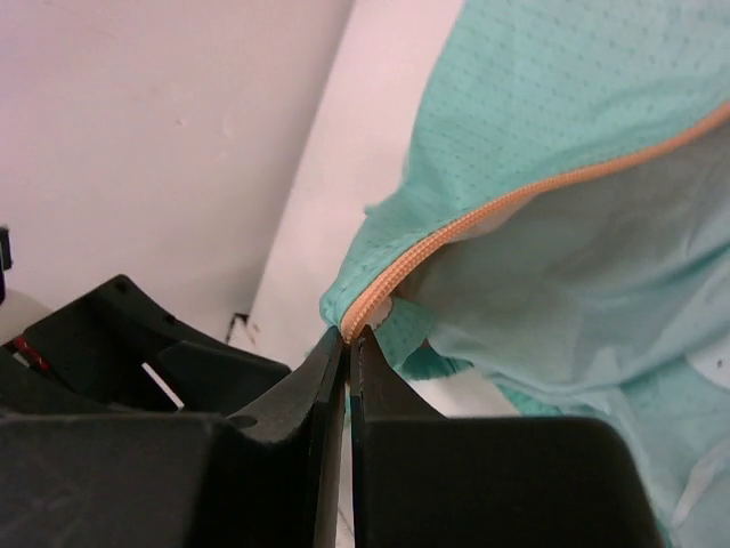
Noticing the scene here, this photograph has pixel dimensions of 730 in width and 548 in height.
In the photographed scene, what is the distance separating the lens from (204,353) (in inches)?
9.72

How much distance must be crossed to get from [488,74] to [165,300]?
627 mm

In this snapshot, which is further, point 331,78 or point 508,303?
point 331,78

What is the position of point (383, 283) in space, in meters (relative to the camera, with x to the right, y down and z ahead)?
(0.005, 0.002, 0.141)

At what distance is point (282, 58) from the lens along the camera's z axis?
647mm

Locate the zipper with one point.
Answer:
(456, 230)

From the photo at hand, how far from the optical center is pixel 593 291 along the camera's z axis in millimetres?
210

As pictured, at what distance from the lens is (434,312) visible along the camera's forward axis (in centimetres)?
25.4

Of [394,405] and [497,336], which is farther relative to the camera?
[497,336]

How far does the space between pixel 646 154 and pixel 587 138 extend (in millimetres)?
29

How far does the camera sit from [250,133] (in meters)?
0.668

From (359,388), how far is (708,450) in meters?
0.165

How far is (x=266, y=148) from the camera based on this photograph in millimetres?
686

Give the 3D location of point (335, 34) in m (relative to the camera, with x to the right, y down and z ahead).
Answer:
(-0.046, -0.358, 0.662)

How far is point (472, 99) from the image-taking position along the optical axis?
9.70 inches

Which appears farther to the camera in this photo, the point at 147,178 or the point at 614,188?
the point at 147,178

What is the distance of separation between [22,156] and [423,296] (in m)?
0.597

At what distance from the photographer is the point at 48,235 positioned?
618mm
